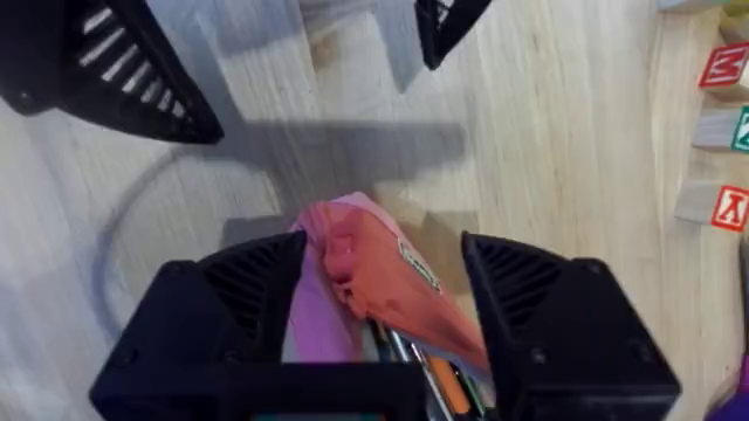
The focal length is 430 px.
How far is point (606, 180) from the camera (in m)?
0.309
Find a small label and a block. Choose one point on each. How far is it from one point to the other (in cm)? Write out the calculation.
Small label: at (410, 257), depth ~ 23.1 cm
Block: at (710, 202), depth ~ 29.9 cm
Difference across the image ~ 21.7 cm
Depth difference = 29.9 - 23.1 = 6.8 cm
Straight-line distance = sqrt(difference across the image**2 + depth difference**2) = sqrt(21.7**2 + 6.8**2) = 22.7 cm
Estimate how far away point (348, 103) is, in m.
0.263
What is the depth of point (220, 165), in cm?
25.4
